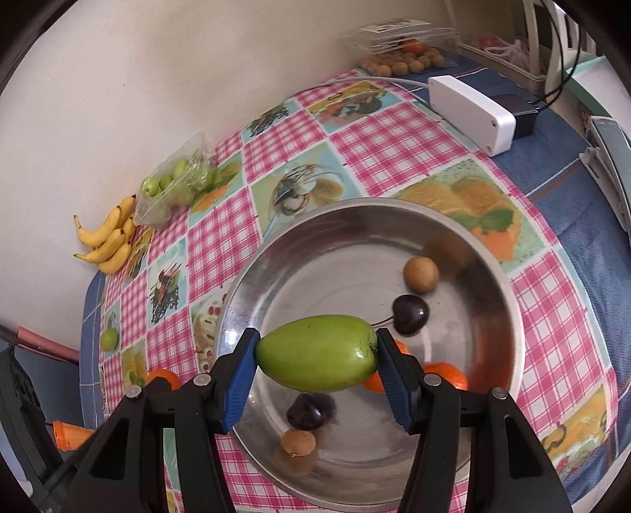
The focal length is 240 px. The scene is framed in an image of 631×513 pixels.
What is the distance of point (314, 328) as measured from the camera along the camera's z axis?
102mm

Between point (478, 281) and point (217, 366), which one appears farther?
point (478, 281)

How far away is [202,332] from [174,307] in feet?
0.255

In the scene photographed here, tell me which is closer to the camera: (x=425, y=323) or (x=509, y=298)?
(x=509, y=298)

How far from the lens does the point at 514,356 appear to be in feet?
0.318

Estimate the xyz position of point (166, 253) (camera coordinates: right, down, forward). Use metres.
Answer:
(-0.237, -0.029, 0.335)

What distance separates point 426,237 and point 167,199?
1.182 feet

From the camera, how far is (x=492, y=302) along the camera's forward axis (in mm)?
122

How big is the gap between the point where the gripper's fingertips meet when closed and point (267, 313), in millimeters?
93

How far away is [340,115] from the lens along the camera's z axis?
27.6cm

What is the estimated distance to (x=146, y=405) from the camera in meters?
0.058

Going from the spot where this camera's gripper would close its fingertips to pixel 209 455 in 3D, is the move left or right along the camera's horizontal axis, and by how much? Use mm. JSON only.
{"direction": "left", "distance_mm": 28}

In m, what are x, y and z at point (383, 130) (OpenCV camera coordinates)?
(0.081, -0.165, 0.239)

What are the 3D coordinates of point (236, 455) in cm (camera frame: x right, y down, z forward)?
(-7.5, 17.7, 17.5)

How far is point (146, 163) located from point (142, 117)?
0.106 meters

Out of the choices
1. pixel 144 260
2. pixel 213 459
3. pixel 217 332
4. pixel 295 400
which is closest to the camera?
pixel 213 459

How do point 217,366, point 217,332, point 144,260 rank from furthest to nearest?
point 144,260
point 217,332
point 217,366

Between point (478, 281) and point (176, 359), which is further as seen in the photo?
point (176, 359)

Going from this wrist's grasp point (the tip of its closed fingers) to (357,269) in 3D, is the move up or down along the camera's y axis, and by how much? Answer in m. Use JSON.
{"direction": "up", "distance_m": 0.038}

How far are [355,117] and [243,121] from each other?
238mm

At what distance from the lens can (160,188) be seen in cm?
39.1

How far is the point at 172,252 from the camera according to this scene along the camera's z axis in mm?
328

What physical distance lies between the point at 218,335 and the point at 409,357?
6.33 inches

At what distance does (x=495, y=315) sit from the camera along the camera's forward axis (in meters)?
0.118

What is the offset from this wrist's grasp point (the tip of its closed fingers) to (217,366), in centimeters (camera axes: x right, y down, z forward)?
(-4.0, 0.1, -4.4)

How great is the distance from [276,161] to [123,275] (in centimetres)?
41.8

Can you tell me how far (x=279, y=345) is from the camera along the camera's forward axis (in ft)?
0.330
